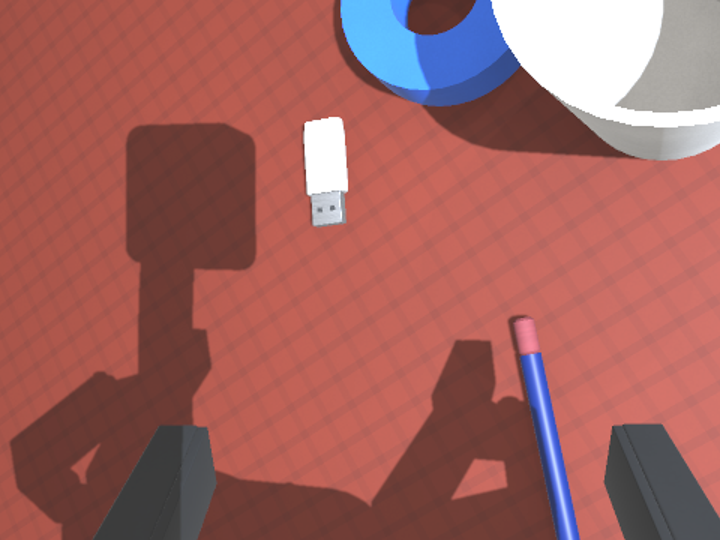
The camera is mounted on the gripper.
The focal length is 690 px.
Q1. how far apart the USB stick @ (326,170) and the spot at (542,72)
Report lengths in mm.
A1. 120

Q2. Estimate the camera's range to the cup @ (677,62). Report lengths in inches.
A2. 8.6

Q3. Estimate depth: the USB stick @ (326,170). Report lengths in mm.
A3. 260

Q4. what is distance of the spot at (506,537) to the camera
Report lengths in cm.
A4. 23.2

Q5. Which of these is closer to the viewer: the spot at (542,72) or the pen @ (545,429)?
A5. spot at (542,72)

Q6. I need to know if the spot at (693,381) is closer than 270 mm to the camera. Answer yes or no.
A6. Yes.

